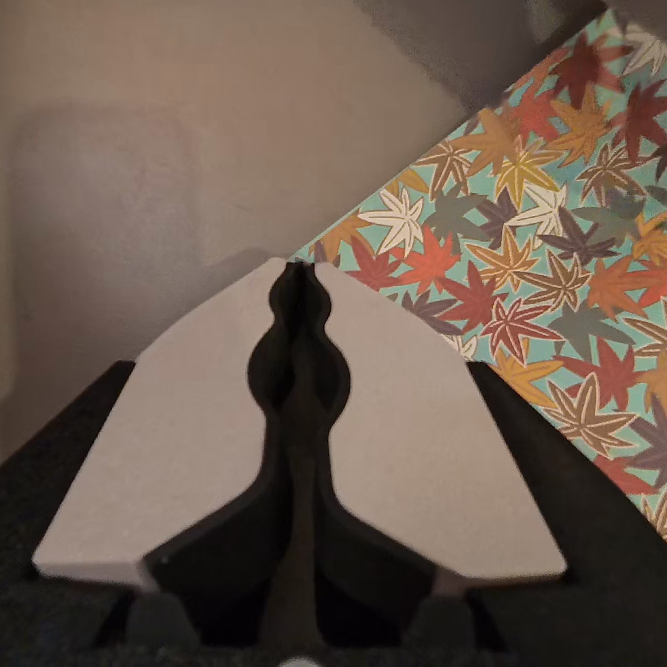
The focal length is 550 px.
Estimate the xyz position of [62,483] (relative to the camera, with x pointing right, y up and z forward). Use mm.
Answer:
(-36, -20, 71)

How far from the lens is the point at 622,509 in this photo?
2.89 inches

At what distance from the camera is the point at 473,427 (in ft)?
0.27

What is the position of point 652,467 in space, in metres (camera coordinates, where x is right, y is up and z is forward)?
(0.082, -0.034, 0.146)

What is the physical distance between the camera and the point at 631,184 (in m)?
0.15

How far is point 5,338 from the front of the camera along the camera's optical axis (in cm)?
14.2

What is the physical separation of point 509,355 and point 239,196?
3.28 inches

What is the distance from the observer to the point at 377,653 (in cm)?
5.4

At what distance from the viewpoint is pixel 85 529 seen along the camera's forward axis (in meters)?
0.07

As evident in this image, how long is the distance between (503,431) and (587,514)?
0.01 m

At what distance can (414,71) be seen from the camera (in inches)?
5.84

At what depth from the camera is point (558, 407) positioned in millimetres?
147

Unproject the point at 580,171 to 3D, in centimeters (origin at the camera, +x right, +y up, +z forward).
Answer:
(6.6, 4.4, 14.9)

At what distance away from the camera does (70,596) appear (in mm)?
60
